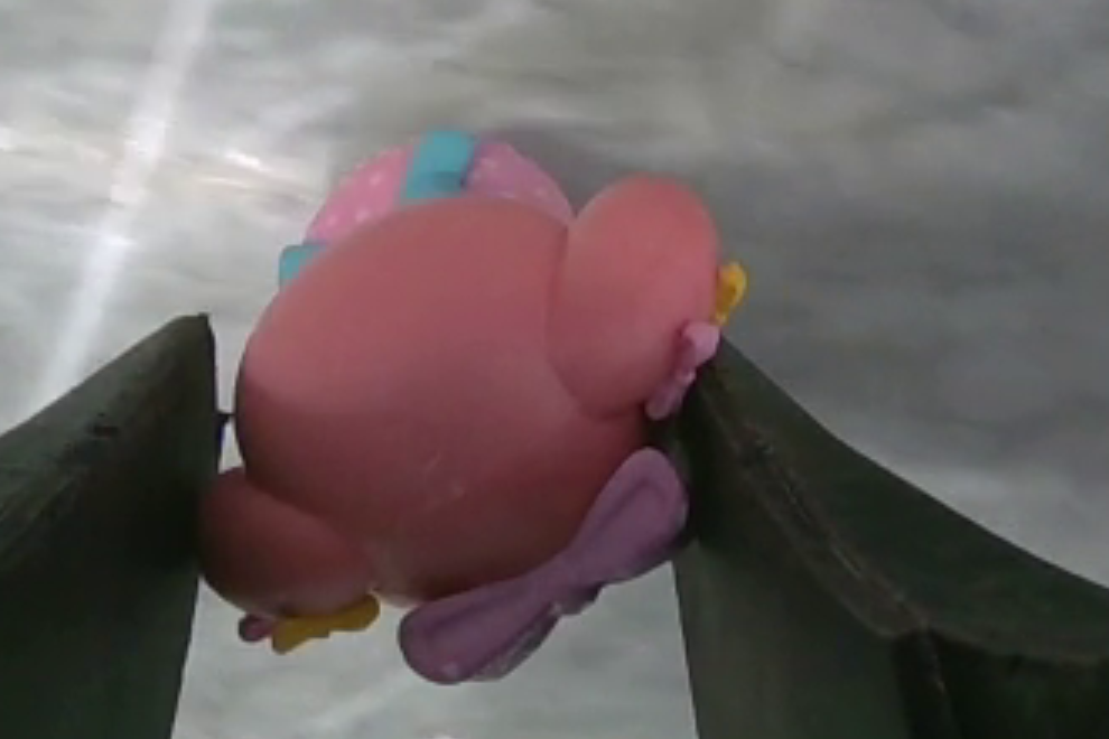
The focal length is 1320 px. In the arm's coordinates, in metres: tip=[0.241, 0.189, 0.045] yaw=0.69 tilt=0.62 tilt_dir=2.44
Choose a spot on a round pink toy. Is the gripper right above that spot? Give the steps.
Round pink toy: at (462, 367)
Spot straight below the gripper: (439, 355)
Offset right in the image ≈ 0.007 m
Offset up in the image ≈ 0.010 m
Image right, in the arm's axes = (cos(yaw), sin(yaw)) = (cos(0.69), sin(0.69)) = (0.771, 0.637)
Image up, in the arm's axes = (-sin(yaw), cos(yaw)) = (-0.637, 0.771)
Move = offset right * image right + offset up * image up = 0.007 * (0.771, 0.637) + 0.010 * (-0.637, 0.771) = (-0.001, 0.012) m
New position = tip + move = (0.241, 0.189) + (-0.001, 0.012) = (0.240, 0.201) m
Distance to move = sqrt((-0.001)^2 + 0.012^2) = 0.012 m
Lined up (within 0.02 m)? 0.012 < 0.02, so yes
